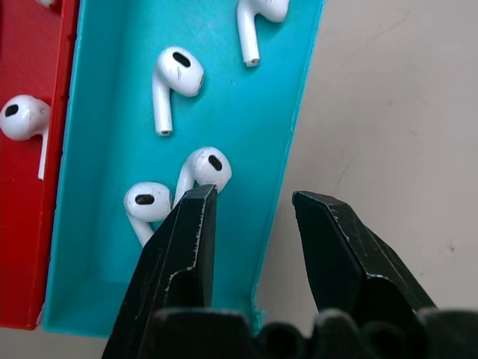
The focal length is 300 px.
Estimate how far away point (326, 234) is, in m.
0.08
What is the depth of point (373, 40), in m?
0.11
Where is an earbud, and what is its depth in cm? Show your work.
Pixel: (178, 71)
Endpoints: (155, 121), (189, 53)
Size in pixels = sqrt((189 - 155)**2 + (121 - 53)**2) = 76 px
Real size ~ 2.8 cm
Depth = focal length * real size / size in pixels = 300 * 2.8 / 76 = 11.1 cm
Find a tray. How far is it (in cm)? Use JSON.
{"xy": [244, 110], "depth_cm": 11.8}
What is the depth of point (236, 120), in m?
0.12
